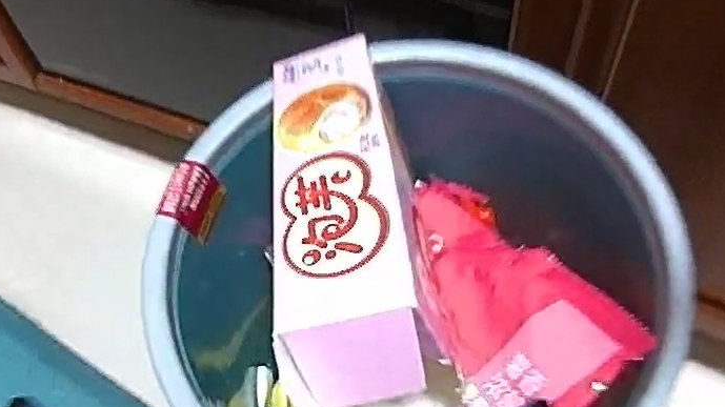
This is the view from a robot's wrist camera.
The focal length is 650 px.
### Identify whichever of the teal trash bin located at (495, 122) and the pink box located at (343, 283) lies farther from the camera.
The teal trash bin.

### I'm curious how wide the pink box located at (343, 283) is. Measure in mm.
47mm.

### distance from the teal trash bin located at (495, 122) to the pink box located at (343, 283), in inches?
6.5in.

